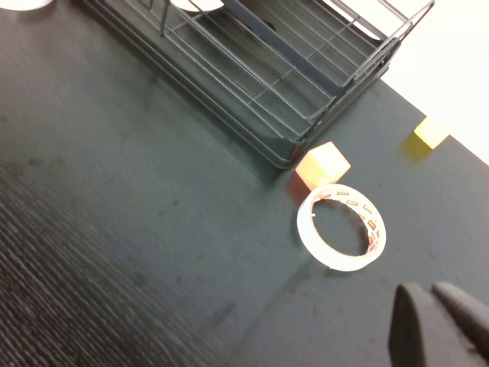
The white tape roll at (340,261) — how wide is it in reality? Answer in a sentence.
The span of the white tape roll at (340,261) from edge to edge is 9.4 centimeters.
